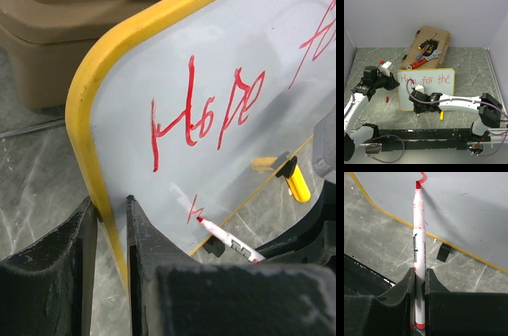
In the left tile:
Measured sideways from the fingers, the position of the whiteboard near (279,91) is 10.4 centimeters to the right.
The along-axis distance from the fingertips to the whiteboard near (279,91) works out to 8.1 centimeters.
